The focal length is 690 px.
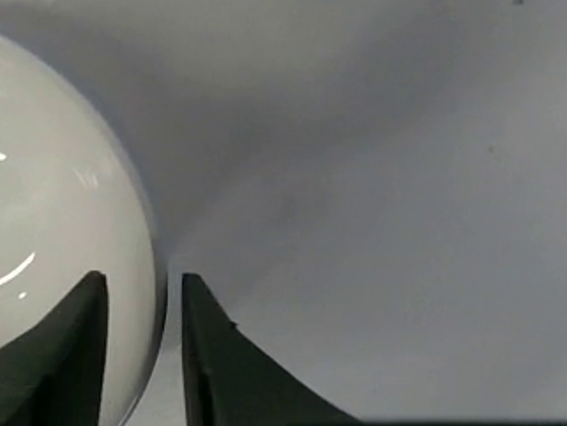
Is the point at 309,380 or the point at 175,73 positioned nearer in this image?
the point at 309,380

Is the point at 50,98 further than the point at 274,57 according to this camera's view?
No

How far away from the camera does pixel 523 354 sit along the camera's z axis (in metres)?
0.24

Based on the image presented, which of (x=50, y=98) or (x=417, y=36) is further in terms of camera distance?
(x=417, y=36)

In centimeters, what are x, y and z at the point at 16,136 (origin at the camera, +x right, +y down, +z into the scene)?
(-7.0, -2.0, 17.4)

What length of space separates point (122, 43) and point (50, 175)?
43 mm

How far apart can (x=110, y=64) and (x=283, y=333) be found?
3.91 inches

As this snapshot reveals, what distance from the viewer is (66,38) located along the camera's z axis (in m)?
0.19

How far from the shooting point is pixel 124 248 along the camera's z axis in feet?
0.58

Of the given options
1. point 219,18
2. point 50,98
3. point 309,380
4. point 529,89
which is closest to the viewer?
point 309,380

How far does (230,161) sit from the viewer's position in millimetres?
204

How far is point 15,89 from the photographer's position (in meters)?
0.17

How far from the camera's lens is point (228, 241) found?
0.21 metres

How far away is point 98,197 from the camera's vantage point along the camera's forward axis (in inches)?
6.98

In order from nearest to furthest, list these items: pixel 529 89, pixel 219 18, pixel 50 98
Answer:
1. pixel 50 98
2. pixel 219 18
3. pixel 529 89

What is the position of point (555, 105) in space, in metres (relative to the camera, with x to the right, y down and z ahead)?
(0.078, -0.032, 0.215)

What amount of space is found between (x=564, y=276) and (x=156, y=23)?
0.488ft

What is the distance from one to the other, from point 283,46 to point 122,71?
4.6 centimetres

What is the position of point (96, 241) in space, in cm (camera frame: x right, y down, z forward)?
(-5.0, 0.8, 18.0)

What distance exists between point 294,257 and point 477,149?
6.3cm

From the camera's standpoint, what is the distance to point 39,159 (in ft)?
0.58

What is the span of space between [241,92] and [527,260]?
0.10m

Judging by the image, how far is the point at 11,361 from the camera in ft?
0.30
